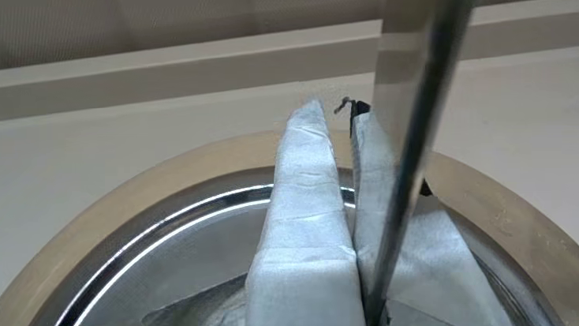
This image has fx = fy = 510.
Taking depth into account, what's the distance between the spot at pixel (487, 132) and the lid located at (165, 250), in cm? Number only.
17.9

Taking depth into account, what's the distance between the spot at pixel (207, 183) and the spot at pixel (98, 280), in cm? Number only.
6.7

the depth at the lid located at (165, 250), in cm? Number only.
24.4

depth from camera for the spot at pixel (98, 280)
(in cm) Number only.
23.6

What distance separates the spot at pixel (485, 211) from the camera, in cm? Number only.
24.1

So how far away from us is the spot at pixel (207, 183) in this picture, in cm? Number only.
25.9

